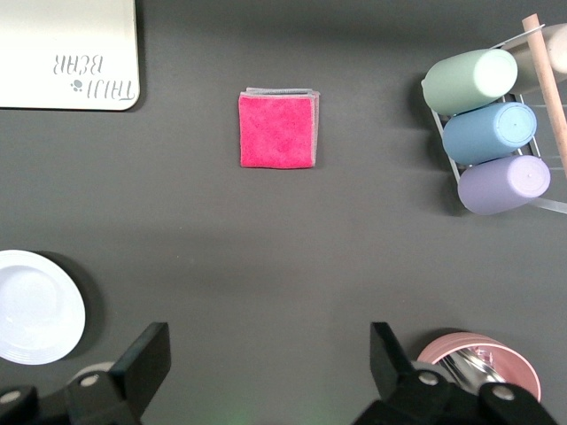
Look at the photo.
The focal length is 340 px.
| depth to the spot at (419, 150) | 56 centimetres |
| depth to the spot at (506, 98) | 49 centimetres |
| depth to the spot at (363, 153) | 56 centimetres |
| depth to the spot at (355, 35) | 53 centimetres |
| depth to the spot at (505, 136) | 41 centimetres |
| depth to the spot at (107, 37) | 54 centimetres |
